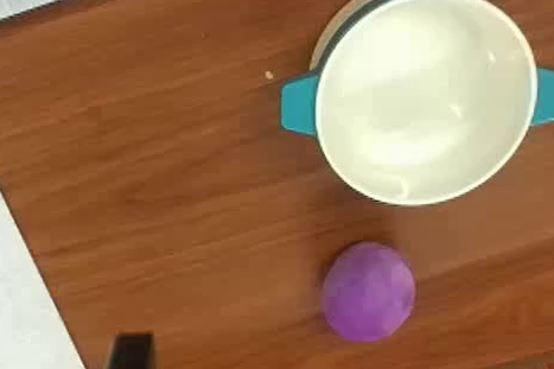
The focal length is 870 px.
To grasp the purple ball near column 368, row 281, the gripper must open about 6.3 cm.
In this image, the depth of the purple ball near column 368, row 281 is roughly 58.4 cm.
